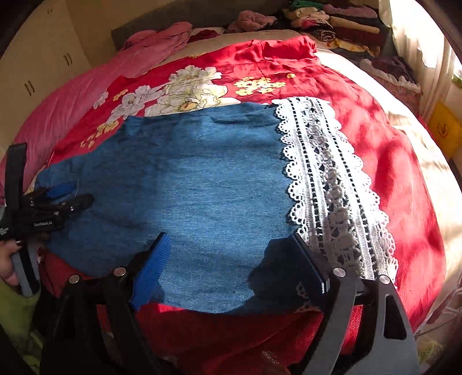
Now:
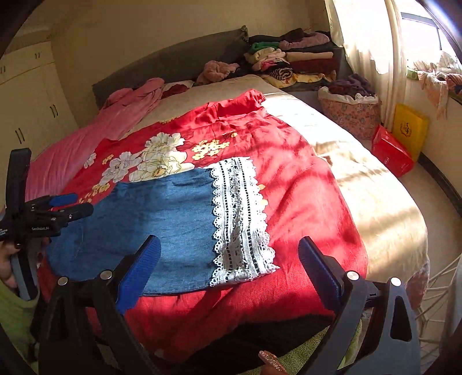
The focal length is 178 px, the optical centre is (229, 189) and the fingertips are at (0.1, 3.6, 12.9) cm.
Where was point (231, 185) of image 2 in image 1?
[310, 133]
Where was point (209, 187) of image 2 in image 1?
[271, 131]
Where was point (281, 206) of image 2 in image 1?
[383, 182]
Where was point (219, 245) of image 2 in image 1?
[302, 235]
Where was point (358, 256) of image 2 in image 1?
[442, 268]
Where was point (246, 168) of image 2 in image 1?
[328, 115]
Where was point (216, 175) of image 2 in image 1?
[284, 116]
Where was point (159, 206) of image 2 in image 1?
[187, 149]
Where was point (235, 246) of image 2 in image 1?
[341, 247]
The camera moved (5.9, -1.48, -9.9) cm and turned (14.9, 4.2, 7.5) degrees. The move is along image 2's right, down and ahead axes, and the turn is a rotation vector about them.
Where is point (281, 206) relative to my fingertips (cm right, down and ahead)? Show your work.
Same point in image 1: (383, 182)
Lens distortion: too large to triangulate
Depth ≈ 22.1 cm
Right of the camera ≈ 6.7 cm
Down from the camera ≈ 2.2 cm
Offset = (right, down, depth) - fingertips = (6.7, 2.2, 22.1) - (0.1, 3.6, 12.9) = (6.6, -1.4, 9.2) cm
If I closed now, would that point be between the fingertips? no
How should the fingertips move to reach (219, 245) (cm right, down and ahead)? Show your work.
Same point in image 1: (302, 235)
Lens distortion: small
Without the rotation = (302, 235) rotated by (-14.9, -4.2, -7.5) degrees = (302, 276)
Parallax in x = 302 - 219 = 83 px
Pixels from centre = 302 - 229 = 73 px
Depth = (focal length * move right - pixels from centre * move ahead) / parallax = (178 * 5.9 - 73 * (-9.9)) / 83 = (1050.2 - (-722.7)) / 83 = 1772.9 / 83 = 21.4 cm
Right of the camera ≈ -1.2 cm
Down from the camera ≈ 6.9 cm
Offset = (right, down, depth) - fingertips = (-1.2, 6.9, 21.4) - (0.1, 3.6, 12.9) = (-1.3, 3.3, 8.5) cm
If I closed now, would that point be between the fingertips? no
